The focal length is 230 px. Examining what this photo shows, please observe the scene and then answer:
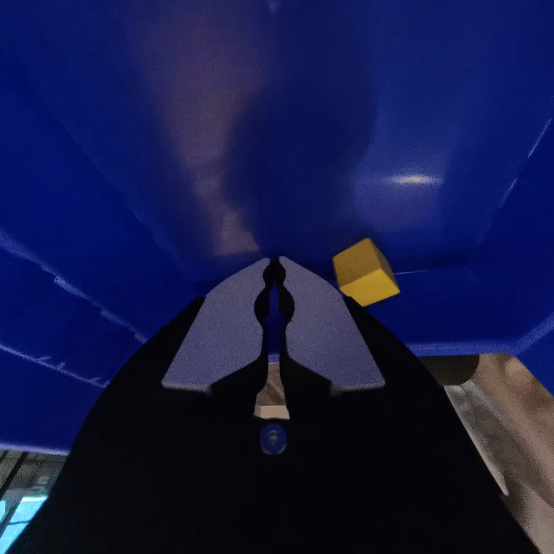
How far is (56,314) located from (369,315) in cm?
11.9

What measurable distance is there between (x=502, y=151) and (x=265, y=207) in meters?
0.102

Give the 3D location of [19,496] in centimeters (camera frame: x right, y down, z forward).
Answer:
(-282.2, 240.7, 255.0)

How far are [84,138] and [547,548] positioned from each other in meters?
0.563

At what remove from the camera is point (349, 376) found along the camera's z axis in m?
0.065

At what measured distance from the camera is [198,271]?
0.158 meters

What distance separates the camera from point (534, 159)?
9.4 cm

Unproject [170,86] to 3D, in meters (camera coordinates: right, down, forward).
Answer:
(-0.038, -0.069, 0.084)

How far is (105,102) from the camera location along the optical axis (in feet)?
0.288

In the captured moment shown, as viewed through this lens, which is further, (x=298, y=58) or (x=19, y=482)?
(x=19, y=482)

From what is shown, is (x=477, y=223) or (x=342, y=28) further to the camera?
(x=477, y=223)

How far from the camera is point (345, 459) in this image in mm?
46

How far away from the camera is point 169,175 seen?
10.9 cm

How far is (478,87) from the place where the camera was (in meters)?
0.081

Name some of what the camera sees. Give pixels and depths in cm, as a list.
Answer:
- yellow cube (364,271): 11.9 cm
- blue box (150,150): 10.0 cm

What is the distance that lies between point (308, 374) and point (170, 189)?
105mm

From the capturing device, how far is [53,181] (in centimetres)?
9.0

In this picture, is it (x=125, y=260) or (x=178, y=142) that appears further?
(x=125, y=260)
